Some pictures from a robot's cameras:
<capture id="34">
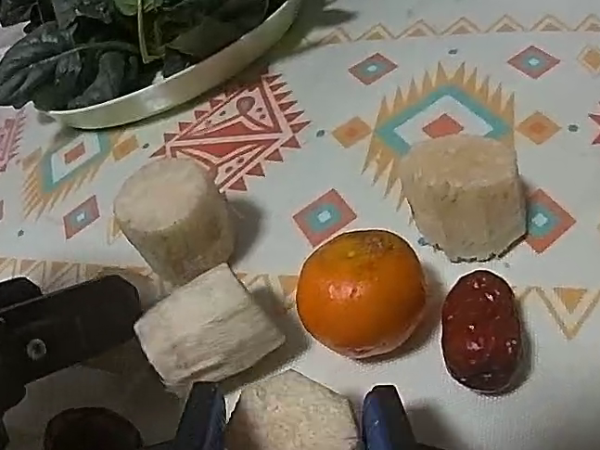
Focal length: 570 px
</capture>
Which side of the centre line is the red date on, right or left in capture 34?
right

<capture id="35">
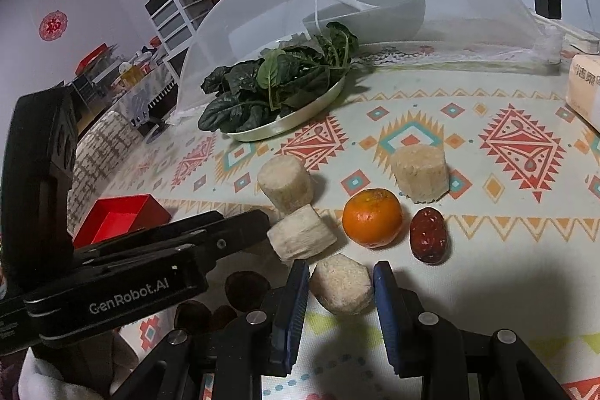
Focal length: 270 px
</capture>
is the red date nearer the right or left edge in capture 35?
right

